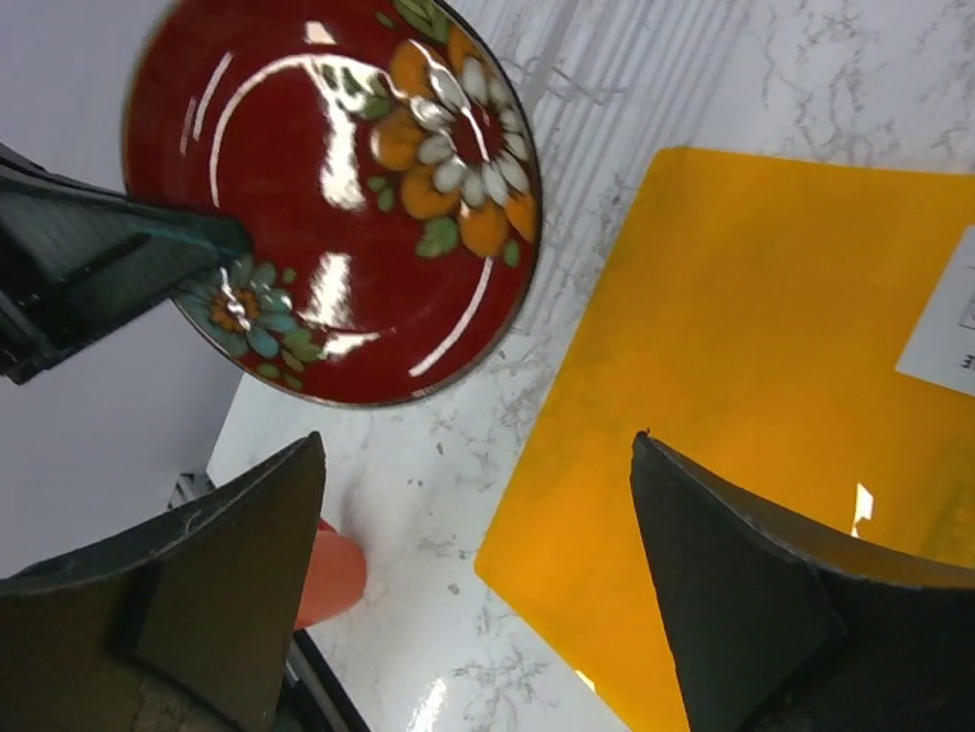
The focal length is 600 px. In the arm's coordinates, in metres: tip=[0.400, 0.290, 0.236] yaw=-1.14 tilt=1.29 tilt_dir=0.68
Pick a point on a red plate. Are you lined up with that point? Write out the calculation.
Red plate: at (357, 128)
Going straight down, the gripper lands at: (748, 509)
Error right in the picture ~ -0.046 m
Error up in the picture ~ 0.117 m
Picture right, in the arm's axes = (cos(yaw), sin(yaw)) = (cos(-1.14), sin(-1.14)) = (0.418, -0.909)
Picture up, in the arm's axes = (-sin(yaw), cos(yaw)) = (0.909, 0.418)
Move = error right * picture right + error up * picture up = -0.046 * (0.418, -0.909) + 0.117 * (0.909, 0.418) = (0.087, 0.091) m
Goal = tip + move = (0.400, 0.290) + (0.087, 0.091) = (0.487, 0.381) m
Length of the move = sqrt(0.087**2 + 0.091**2) = 0.126 m
Lined up (within 0.02 m)? 0.126 >= 0.02, so no
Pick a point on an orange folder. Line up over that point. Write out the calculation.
Orange folder: at (767, 285)
Going straight down, the gripper lands at: (748, 509)
Error right in the picture ~ 0.028 m
Error up in the picture ~ 0.116 m
Picture right, in the arm's axes = (cos(yaw), sin(yaw)) = (cos(-1.14), sin(-1.14)) = (0.418, -0.909)
Picture up, in the arm's axes = (-sin(yaw), cos(yaw)) = (0.909, 0.418)
Move = error right * picture right + error up * picture up = 0.028 * (0.418, -0.909) + 0.116 * (0.909, 0.418) = (0.117, 0.023) m
Goal = tip + move = (0.400, 0.290) + (0.117, 0.023) = (0.517, 0.313) m
Length of the move = sqrt(0.117**2 + 0.023**2) = 0.119 m
Already lined up (within 0.02 m)? 0.119 >= 0.02, so no
